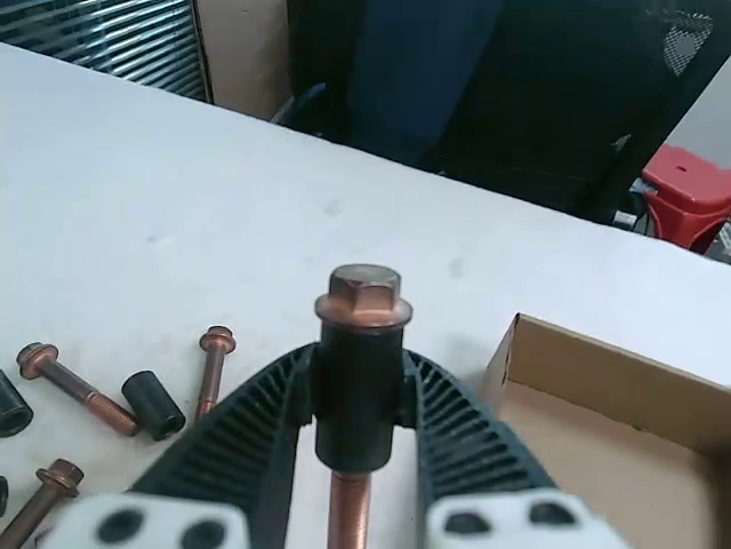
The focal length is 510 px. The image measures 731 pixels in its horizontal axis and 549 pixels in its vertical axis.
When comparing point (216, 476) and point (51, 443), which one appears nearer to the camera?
point (216, 476)

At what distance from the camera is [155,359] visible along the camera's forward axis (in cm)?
29.7

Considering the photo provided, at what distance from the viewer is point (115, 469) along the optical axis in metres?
0.247

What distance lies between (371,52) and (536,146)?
32.8 centimetres

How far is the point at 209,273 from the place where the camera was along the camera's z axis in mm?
358

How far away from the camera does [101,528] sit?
71mm

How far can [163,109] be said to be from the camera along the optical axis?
543mm

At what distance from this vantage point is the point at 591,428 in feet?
1.001

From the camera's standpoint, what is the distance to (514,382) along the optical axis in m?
0.321

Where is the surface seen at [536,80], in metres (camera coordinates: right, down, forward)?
(0.205, -0.249, 0.663)

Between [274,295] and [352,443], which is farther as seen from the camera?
[274,295]

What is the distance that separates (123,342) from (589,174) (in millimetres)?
714

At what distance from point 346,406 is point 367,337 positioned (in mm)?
18

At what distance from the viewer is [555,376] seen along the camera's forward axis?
1.006ft

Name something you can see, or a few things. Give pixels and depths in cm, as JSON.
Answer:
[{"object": "black sleeve", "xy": [356, 388], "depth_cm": 11.7}, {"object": "copper bolt", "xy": [363, 295], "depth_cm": 11.3}]

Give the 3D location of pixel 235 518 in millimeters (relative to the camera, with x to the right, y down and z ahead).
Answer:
(-20, 35, 74)

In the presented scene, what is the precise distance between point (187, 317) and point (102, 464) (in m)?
0.101

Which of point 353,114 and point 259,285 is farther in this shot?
point 353,114
